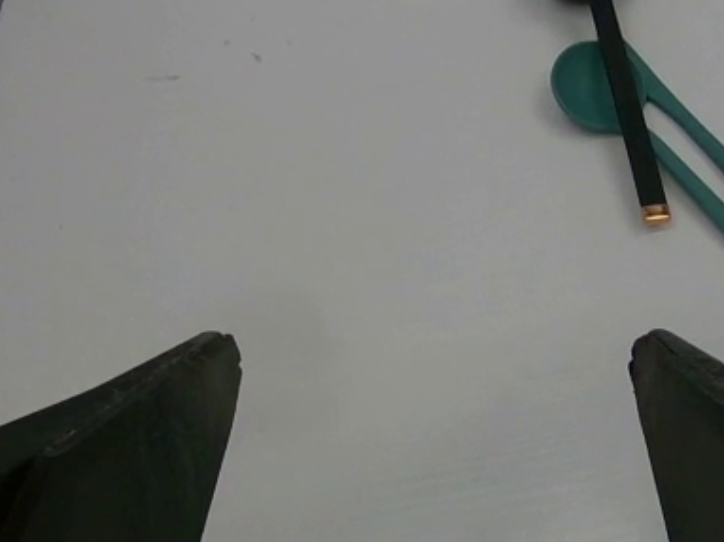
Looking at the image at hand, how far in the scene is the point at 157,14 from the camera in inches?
18.12

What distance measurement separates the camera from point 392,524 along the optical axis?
0.261 m

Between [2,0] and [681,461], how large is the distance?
587mm

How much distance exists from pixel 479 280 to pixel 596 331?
52 mm

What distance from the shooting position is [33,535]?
8.7 cm

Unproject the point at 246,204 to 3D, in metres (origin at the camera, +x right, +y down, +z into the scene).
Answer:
(-0.053, -0.031, 0.359)

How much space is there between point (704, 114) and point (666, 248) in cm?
7.0

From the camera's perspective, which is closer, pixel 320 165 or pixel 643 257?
pixel 643 257

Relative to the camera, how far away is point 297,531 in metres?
0.271

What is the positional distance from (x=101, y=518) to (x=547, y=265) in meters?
0.221

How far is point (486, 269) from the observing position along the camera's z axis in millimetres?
299

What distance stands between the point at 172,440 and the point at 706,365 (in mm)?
87

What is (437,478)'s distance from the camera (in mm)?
263

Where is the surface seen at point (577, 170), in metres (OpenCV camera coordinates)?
(0.092, -0.043, 0.309)

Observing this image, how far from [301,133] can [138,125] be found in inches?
3.90

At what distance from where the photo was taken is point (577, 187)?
0.304 m

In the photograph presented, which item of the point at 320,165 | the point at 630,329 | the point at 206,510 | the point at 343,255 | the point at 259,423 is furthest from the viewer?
the point at 320,165

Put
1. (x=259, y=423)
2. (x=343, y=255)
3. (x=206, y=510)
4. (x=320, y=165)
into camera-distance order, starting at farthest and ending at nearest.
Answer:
(x=320, y=165) → (x=343, y=255) → (x=259, y=423) → (x=206, y=510)

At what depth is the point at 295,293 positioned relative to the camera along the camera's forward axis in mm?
324

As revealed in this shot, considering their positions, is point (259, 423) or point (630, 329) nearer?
point (630, 329)

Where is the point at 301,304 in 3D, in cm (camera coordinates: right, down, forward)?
(-2.5, 1.4, 32.1)

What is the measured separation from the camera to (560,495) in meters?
0.246
